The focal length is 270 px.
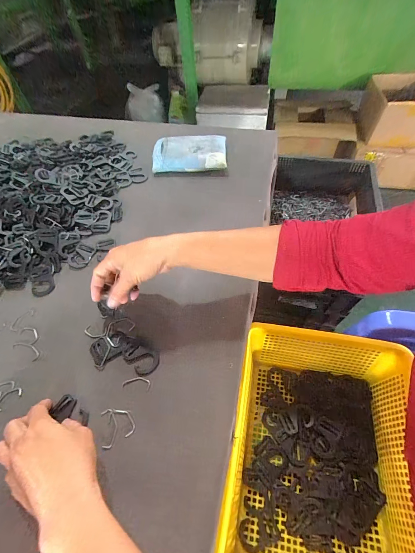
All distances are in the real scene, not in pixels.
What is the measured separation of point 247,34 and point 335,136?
100.4cm

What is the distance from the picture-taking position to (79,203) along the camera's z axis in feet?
1.733

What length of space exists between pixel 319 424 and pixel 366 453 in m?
0.067

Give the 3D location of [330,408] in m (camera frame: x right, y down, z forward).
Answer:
(0.191, 0.206, 0.415)

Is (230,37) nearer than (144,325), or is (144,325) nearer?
(144,325)

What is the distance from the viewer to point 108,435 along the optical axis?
0.314 meters

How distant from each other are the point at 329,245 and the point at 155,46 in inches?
68.81

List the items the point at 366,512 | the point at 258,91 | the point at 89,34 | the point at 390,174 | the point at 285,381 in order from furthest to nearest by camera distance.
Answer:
the point at 89,34 > the point at 258,91 > the point at 390,174 > the point at 285,381 > the point at 366,512

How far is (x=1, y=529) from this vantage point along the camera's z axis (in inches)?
11.27

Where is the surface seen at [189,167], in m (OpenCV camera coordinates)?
(-0.039, -0.238, 0.580)

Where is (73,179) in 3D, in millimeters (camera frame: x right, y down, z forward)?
(-282, -203, 561)

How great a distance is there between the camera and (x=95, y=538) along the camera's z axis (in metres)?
0.196

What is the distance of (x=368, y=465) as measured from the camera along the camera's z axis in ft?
1.213

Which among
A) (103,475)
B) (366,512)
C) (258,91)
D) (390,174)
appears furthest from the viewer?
(258,91)

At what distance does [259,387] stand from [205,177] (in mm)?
438

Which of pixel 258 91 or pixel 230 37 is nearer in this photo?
pixel 258 91

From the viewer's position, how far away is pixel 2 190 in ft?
1.844

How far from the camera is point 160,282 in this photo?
0.425 metres

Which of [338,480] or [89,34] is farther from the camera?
[89,34]

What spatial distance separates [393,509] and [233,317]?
1.002 feet

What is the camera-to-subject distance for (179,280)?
424mm

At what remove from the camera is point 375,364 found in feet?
1.333

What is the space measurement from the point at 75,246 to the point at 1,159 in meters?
0.360
